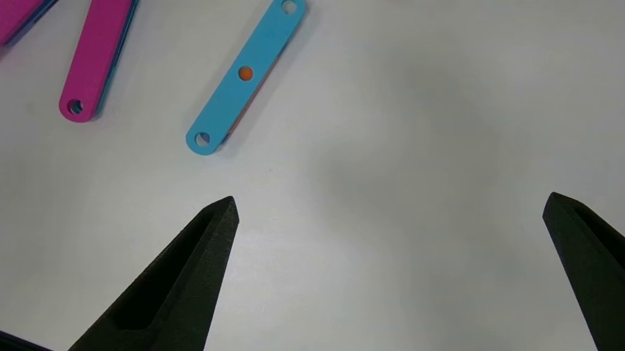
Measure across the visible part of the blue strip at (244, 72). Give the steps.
Real size ≈ 2.1 cm
Opposite edges: (232, 65), (261, 83)
Size in the image = √((261 - 232)² + (83 - 65)²) = 34 px
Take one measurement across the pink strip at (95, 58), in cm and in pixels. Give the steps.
Real size ≈ 2.2 cm
Opposite edges: (75, 52), (111, 63)
Size in the image = √((111 - 75)² + (63 - 52)²) = 38 px
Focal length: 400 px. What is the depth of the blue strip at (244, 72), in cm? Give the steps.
Distance from the camera = focal length · real size / size in the image = 400 · 2.1 / 34 = 24.7 cm
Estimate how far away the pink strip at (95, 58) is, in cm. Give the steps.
Distance from the camera = focal length · real size / size in the image = 400 · 2.2 / 38 = 23.2 cm
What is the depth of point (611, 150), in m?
0.29
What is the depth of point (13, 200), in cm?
25.7
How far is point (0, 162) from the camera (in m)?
0.25
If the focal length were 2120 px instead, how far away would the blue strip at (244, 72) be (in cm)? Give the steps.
Distance from the camera = focal length · real size / size in the image = 2120 · 2.1 / 34 = 130.9 cm
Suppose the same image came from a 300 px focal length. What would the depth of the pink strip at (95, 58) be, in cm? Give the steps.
Distance from the camera = focal length · real size / size in the image = 300 · 2.2 / 38 = 17.4 cm
